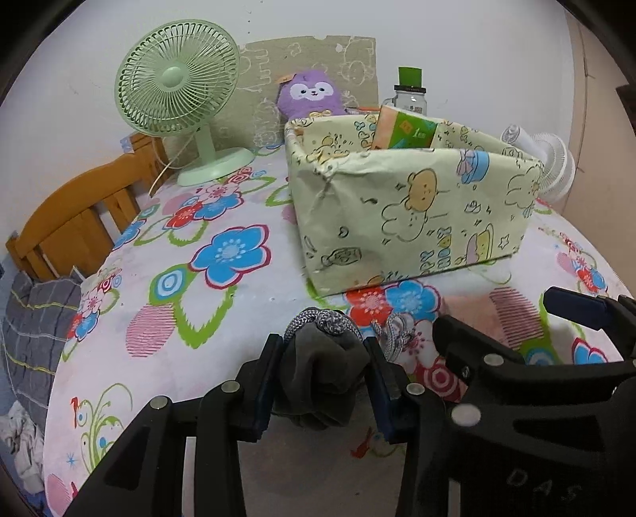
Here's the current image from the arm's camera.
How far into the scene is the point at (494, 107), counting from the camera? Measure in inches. Its depth is about 20.2 in.
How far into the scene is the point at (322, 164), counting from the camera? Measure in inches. Its depth is about 3.9 in.
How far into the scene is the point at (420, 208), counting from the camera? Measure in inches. Its depth is about 4.8 in.
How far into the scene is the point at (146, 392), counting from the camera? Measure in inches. Its depth is about 4.9 in.
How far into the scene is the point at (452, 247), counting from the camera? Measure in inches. Its depth is about 6.1 in.
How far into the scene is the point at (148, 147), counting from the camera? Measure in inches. Its depth is about 16.2 in.
